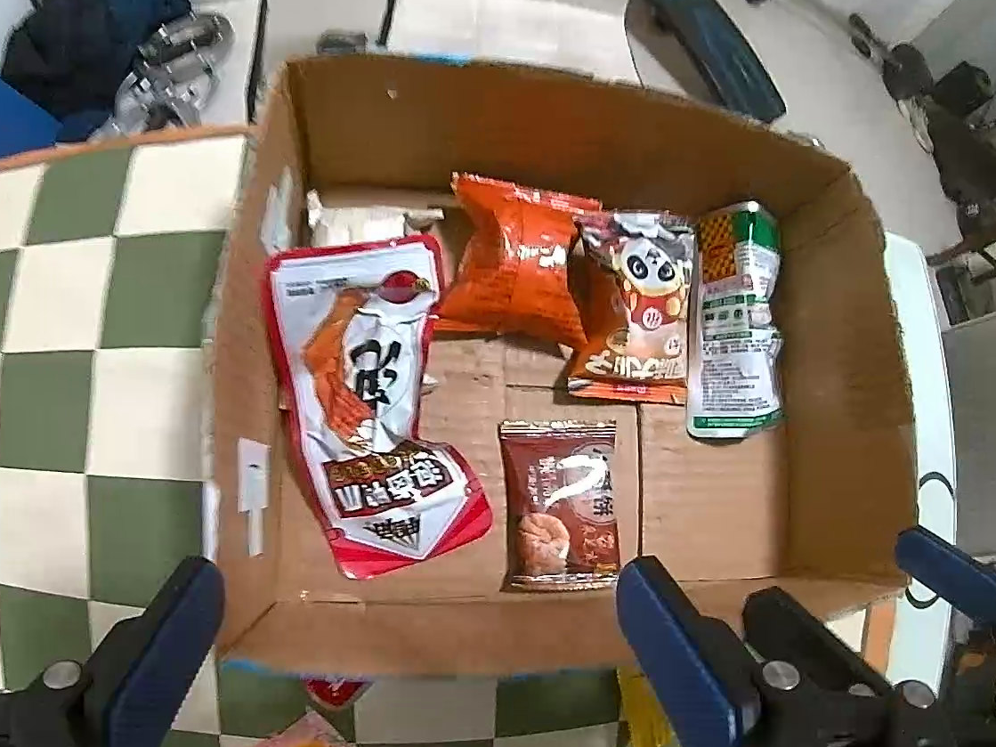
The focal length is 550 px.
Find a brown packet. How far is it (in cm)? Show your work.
Pixel: (557, 507)
Edges: (557, 421), (562, 589)
Size in pixels = √((562 − 557)² + (589 − 421)²) = 168 px
True size ≈ 9.0 cm
Distance = focal length × true size ÷ size in pixels = 550 × 9.0 ÷ 168 = 29.5 cm
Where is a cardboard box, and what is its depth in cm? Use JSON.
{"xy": [849, 374], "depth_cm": 25.3}
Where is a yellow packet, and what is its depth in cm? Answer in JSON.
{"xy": [645, 713], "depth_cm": 25.9}
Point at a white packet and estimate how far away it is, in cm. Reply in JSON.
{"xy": [360, 219], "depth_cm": 26.9}
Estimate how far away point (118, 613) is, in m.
0.265
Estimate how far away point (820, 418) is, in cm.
27.8
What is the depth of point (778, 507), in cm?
29.8
